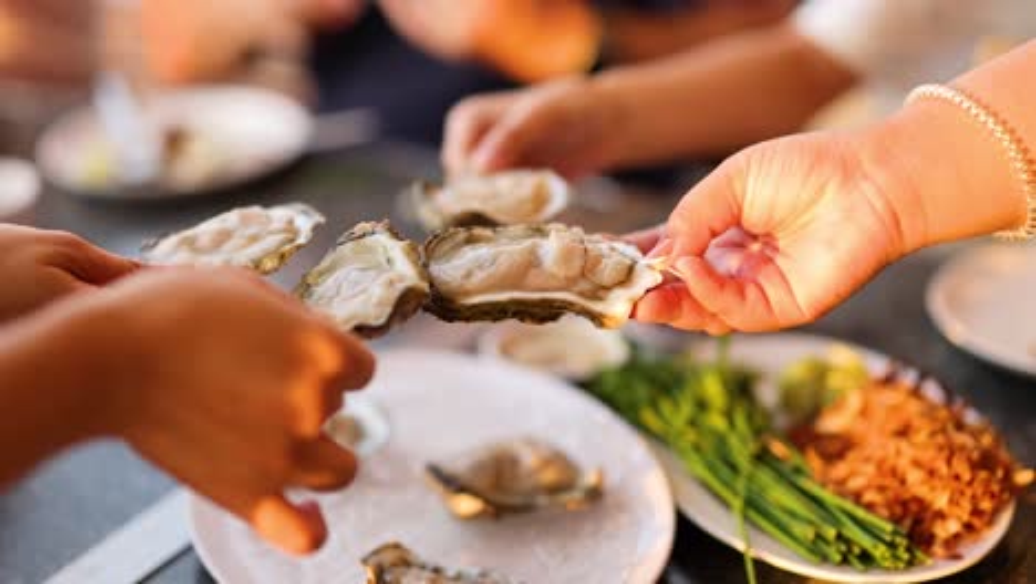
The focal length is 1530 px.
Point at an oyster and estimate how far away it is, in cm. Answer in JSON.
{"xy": [534, 275], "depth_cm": 70.7}
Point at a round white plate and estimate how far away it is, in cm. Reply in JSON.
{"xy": [200, 111], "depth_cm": 125.6}
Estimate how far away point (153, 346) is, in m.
0.57
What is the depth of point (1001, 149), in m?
0.71
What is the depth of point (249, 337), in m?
0.57
